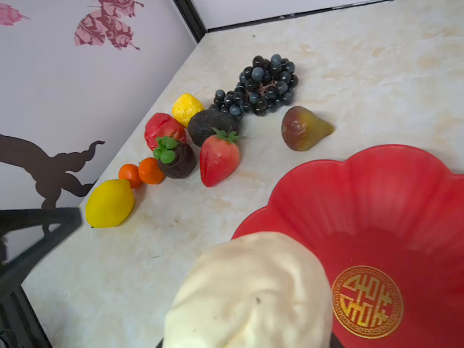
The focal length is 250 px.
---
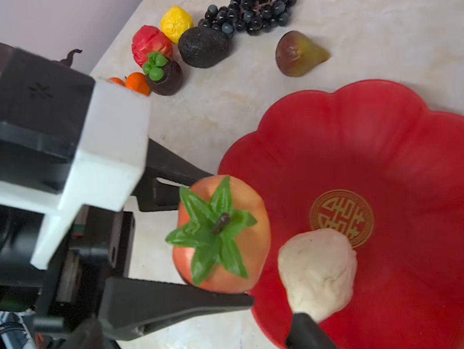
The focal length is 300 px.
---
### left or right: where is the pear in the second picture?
Right.

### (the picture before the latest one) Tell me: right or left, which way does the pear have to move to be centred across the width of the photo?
Left.

